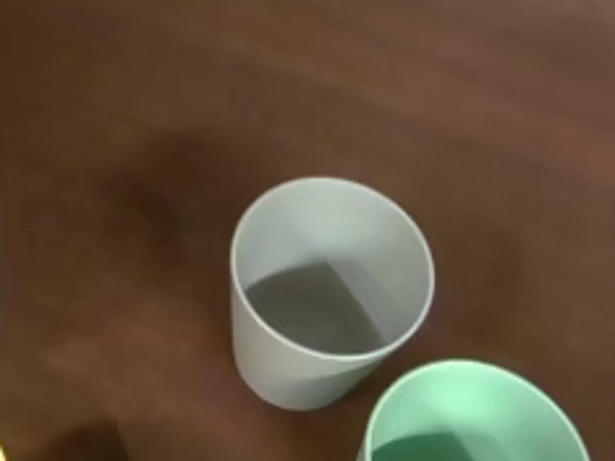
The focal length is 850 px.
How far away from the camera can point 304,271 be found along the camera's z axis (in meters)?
0.384

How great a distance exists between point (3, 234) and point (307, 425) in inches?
6.81

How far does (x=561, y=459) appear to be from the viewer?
1.009 feet

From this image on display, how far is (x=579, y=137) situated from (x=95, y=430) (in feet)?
1.011

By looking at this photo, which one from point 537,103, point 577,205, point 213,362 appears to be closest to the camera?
point 213,362

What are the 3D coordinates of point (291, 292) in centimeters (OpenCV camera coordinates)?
(-0.8, 2.9, 39.1)

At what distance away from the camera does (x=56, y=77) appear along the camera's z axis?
18.18 inches

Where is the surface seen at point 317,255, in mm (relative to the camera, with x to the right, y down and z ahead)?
(3, 12, 376)

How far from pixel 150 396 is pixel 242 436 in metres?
0.044

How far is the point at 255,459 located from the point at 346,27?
267mm

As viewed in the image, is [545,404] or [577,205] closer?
[545,404]

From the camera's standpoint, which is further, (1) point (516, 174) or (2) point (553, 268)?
(1) point (516, 174)

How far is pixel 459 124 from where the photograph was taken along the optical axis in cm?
48.6

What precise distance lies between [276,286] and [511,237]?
135 mm

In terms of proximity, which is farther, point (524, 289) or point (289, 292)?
point (524, 289)

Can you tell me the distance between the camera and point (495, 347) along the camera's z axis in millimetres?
413

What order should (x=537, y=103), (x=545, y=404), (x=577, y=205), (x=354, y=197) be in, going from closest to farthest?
(x=545, y=404) < (x=354, y=197) < (x=577, y=205) < (x=537, y=103)

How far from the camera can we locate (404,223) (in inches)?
13.33

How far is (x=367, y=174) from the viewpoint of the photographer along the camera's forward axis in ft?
1.503

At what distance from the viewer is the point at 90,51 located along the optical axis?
475 millimetres

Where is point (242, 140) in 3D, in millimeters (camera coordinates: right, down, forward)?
(-36, -47, 458)

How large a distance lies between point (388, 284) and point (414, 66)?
18.7 cm

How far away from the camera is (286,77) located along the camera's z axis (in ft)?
1.597
